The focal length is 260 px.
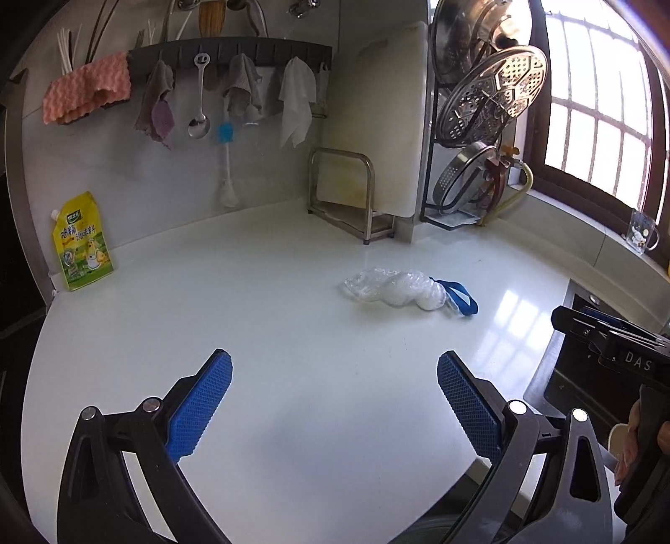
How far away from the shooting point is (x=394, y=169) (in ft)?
1.273

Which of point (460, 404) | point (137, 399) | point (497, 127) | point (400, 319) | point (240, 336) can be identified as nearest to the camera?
point (460, 404)

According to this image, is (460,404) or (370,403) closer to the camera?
(460,404)

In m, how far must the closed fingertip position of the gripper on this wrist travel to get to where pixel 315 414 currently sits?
0.112

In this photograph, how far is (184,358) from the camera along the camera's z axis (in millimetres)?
240

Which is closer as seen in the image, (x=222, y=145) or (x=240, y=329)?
(x=240, y=329)

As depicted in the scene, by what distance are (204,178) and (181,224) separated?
110 millimetres

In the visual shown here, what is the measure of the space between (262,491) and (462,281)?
40.1 cm

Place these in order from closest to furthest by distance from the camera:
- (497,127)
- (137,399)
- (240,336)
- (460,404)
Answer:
1. (460,404)
2. (137,399)
3. (240,336)
4. (497,127)

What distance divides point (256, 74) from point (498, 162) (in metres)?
0.479

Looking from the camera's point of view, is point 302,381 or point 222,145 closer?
point 302,381

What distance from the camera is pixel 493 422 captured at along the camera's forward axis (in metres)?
0.060

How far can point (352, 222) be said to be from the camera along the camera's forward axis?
514 millimetres

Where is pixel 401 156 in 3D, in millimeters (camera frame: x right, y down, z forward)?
(106, -201, 372)

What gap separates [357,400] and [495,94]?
50.7 centimetres

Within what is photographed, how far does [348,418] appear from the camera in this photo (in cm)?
20.1

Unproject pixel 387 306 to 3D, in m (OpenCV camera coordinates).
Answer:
(0.069, 0.035, 0.334)

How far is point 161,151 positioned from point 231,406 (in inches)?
18.30

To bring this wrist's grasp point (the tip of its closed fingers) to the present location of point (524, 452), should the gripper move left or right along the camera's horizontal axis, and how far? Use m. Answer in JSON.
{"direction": "right", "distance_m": 0.051}

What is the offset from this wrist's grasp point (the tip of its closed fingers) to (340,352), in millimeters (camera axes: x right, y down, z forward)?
(6, 43, 137)

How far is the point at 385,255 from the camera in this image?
453 mm

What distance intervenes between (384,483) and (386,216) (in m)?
0.469

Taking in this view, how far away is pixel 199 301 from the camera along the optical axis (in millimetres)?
325

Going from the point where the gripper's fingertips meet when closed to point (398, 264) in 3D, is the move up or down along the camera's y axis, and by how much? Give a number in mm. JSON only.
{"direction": "up", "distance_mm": 62}

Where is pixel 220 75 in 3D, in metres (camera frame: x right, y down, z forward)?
(-0.219, -0.387, 0.333)

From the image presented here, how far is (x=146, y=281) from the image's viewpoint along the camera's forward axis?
14.11 inches

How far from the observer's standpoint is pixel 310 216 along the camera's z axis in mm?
606
